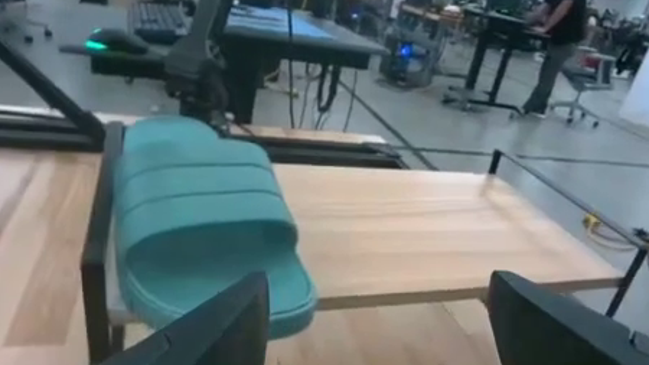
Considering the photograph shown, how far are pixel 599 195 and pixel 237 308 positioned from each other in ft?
12.457

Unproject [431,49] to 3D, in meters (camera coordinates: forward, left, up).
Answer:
(5.008, -1.141, 1.402)

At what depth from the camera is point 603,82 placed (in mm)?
5263

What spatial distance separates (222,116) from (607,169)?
400.3cm

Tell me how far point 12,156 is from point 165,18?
76.4 centimetres

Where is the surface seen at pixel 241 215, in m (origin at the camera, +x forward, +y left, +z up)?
(0.257, 0.045, -0.018)

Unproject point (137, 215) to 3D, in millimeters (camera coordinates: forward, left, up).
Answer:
(251, 100, -18)

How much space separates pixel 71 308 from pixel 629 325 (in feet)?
7.782

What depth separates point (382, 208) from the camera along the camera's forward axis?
409 mm

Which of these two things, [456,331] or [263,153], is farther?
[456,331]

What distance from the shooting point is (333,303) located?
29.1 centimetres

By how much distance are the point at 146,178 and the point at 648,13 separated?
19.349 ft

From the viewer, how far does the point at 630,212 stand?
3142 mm

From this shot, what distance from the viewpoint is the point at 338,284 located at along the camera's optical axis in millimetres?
300

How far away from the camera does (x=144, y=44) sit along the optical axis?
3.529 feet

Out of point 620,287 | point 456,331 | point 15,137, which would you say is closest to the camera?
point 620,287

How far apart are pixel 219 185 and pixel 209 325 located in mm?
201

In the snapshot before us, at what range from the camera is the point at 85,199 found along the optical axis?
606 mm

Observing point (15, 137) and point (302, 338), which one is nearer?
point (302, 338)

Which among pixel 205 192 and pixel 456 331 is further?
pixel 456 331

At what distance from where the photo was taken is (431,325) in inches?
19.75

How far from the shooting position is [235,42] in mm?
1134

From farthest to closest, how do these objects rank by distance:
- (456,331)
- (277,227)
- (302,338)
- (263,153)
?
(456,331) > (302,338) > (263,153) > (277,227)
